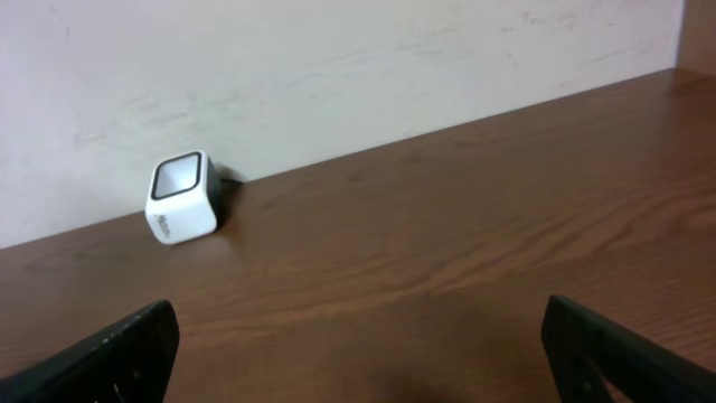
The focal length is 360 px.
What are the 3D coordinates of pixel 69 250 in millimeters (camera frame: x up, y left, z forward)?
(-82, 463, 584)

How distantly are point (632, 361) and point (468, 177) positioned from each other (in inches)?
15.83

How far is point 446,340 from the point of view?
0.272m

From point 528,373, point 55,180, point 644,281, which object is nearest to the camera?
point 528,373

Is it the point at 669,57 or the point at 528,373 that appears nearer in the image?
the point at 528,373

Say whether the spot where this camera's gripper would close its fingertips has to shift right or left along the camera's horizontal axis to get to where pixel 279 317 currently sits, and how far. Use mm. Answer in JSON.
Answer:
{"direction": "left", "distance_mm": 70}

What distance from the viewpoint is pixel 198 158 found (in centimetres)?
52.8

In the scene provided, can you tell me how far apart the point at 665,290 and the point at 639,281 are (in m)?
0.015

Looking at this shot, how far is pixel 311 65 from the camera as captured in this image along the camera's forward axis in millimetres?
531

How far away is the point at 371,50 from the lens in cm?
52.5

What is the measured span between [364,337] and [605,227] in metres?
0.236

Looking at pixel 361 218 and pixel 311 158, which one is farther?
pixel 311 158

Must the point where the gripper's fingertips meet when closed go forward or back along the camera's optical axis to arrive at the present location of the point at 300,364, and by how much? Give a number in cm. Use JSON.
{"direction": "forward", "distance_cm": 19.4}

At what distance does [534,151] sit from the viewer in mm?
464

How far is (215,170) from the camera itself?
0.571 m

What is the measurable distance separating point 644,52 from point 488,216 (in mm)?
426

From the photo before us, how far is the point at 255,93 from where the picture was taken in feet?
1.790

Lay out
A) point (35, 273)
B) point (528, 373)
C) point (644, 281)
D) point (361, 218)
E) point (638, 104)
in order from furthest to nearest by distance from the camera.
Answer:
point (35, 273) > point (638, 104) > point (361, 218) > point (644, 281) > point (528, 373)

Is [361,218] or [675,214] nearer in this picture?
[675,214]

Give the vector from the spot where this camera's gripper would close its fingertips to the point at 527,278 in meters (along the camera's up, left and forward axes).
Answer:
(-0.030, -0.144, 0.205)

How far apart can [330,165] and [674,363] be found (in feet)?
1.783

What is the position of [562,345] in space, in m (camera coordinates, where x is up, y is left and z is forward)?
(-0.035, -0.050, 0.087)

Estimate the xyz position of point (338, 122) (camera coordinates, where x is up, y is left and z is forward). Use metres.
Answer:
(0.123, 0.026, 0.576)

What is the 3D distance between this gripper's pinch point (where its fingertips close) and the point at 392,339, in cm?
20.7

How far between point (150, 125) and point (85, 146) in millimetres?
115

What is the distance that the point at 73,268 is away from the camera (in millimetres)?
534

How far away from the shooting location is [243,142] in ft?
1.914
